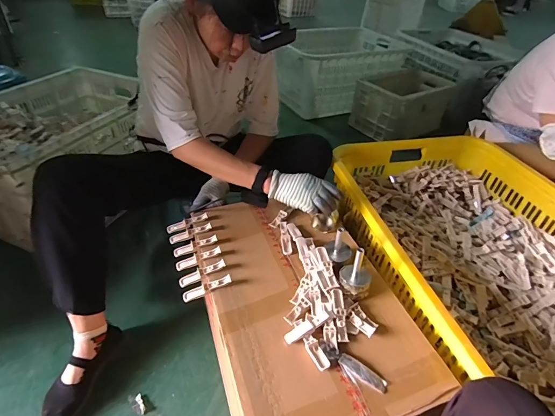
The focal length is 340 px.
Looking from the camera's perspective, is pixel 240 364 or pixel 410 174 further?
pixel 410 174

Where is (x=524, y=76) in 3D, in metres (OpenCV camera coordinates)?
(0.835, -0.446, 1.141)

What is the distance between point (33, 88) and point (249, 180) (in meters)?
1.098

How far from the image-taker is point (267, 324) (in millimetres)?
619

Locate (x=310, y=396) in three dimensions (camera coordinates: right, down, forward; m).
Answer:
(0.052, 0.299, 0.534)

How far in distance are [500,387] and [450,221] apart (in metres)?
0.654

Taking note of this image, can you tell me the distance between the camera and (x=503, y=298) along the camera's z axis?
794 mm

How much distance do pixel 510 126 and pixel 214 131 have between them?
41.01 inches

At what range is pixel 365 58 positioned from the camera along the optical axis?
6.814ft

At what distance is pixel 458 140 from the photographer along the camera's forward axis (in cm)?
112.2

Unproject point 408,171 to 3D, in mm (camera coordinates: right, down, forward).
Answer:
(444, -125, 1142)

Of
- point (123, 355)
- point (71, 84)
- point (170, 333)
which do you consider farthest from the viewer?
point (71, 84)

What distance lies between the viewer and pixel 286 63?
80.60 inches

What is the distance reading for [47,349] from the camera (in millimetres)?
887

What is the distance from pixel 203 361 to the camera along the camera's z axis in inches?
35.18

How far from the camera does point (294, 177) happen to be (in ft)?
2.484

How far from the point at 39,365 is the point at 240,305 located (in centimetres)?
60.6

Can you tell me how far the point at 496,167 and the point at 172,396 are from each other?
3.805ft

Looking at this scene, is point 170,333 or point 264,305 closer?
point 264,305

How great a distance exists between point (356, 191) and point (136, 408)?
2.403ft

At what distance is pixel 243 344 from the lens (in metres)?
0.584

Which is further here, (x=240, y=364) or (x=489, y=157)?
(x=489, y=157)

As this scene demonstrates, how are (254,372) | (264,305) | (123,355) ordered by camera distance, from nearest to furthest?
(254,372) → (264,305) → (123,355)
